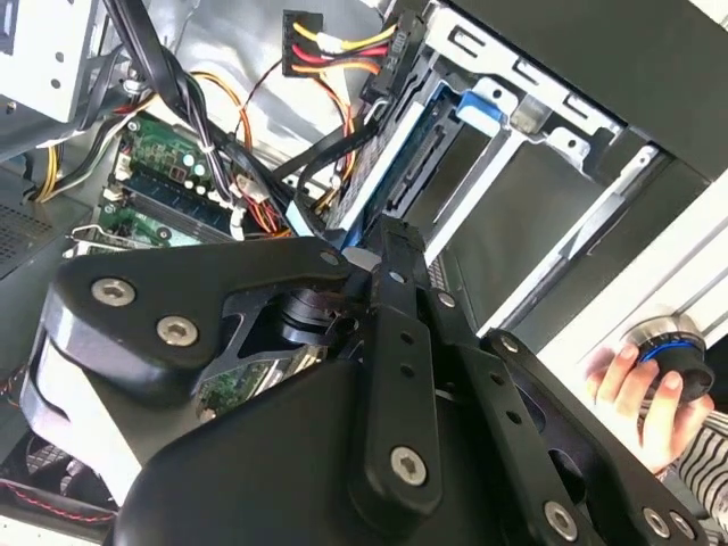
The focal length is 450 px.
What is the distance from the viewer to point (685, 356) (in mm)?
383

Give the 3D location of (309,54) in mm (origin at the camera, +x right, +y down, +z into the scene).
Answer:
(-20, -83, 171)

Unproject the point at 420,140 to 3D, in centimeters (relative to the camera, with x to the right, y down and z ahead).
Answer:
(2.4, -5.3, 18.3)

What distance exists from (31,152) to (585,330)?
0.486m

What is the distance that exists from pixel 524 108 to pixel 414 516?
0.158 metres

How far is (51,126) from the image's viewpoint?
0.219 meters

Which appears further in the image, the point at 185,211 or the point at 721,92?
the point at 185,211

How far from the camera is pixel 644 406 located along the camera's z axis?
38.5cm

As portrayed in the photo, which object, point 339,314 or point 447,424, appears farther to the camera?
point 339,314

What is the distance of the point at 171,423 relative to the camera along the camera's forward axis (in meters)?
0.066

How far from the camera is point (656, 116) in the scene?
151 mm

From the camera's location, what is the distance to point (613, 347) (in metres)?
0.428

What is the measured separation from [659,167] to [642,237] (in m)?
0.027

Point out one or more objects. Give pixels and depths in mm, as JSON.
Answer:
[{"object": "coloured plug", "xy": [313, 47], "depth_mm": 169}]

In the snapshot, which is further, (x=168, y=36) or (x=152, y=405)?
(x=168, y=36)

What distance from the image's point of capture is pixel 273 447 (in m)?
0.063

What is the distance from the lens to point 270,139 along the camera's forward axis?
33.3 centimetres

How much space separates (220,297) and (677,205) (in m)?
0.169
